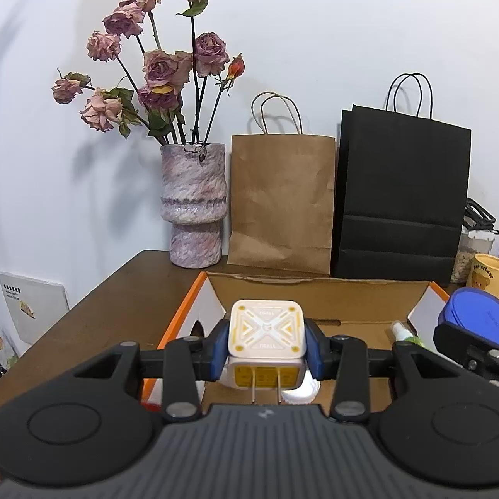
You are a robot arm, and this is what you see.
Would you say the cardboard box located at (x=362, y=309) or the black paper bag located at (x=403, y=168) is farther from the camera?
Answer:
The black paper bag
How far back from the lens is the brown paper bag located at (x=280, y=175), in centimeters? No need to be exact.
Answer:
Around 54 cm
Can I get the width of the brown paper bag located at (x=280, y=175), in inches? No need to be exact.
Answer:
Around 8 in
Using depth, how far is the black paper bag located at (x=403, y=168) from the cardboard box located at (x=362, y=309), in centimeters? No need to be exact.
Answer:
Around 27 cm
